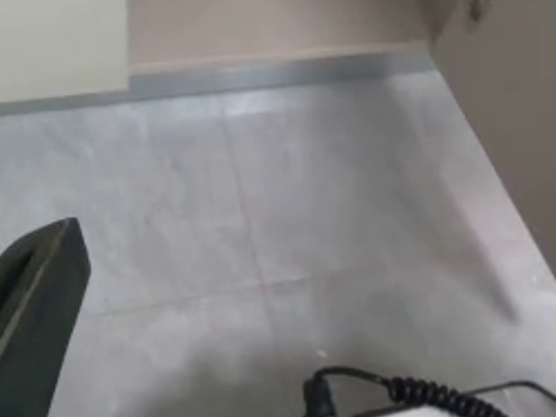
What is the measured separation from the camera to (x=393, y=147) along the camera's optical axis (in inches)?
39.63

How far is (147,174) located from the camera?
911 mm

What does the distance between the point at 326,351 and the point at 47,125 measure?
437 millimetres

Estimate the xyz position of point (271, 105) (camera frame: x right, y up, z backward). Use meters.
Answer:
(-0.012, 0.136, -0.988)

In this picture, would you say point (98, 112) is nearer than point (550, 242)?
No

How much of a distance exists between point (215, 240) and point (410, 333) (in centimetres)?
27.0

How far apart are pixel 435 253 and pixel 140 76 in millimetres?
433

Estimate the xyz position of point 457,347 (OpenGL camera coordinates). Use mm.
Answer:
(225, -176, -905)

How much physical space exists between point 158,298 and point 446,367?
1.197 feet

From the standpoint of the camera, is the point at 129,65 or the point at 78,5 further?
the point at 129,65

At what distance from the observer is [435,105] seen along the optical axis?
41.33 inches

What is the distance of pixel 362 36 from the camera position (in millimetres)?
901

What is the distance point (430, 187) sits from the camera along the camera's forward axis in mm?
994

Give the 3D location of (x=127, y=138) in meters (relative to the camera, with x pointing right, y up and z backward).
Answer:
(-0.191, 0.085, -0.922)

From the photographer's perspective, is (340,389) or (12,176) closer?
(340,389)

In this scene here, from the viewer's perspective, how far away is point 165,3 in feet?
2.843

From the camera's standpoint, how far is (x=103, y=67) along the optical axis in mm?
777

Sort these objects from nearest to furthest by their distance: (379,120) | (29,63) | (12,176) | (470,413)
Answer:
(470,413) < (29,63) < (12,176) < (379,120)

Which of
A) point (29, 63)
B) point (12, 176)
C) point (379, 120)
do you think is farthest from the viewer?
point (379, 120)

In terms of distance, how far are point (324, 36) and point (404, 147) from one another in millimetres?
210

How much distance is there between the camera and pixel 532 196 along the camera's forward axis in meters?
0.825

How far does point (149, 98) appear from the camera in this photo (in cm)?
93.1

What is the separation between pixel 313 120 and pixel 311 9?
5.96 inches
